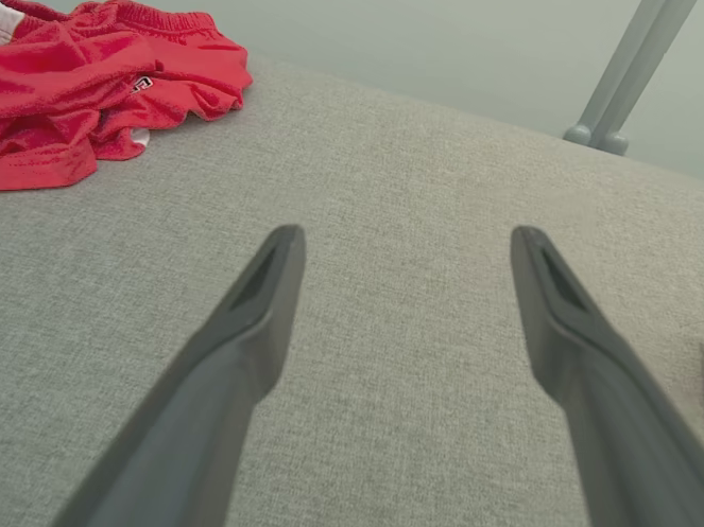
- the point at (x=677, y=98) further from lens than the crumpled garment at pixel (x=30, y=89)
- Yes.
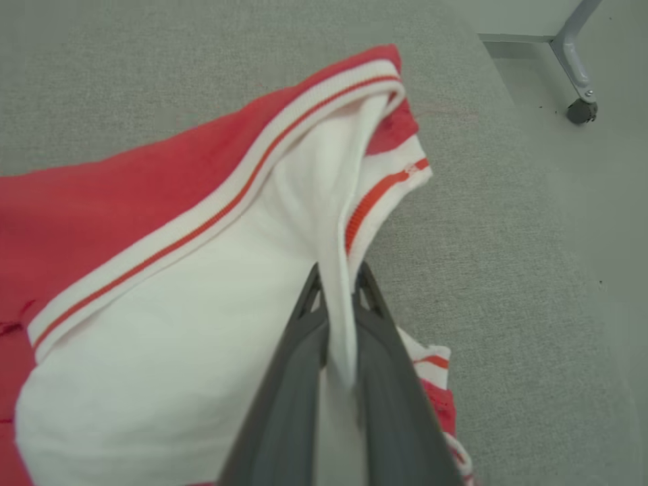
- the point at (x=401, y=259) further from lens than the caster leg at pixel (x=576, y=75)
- No.
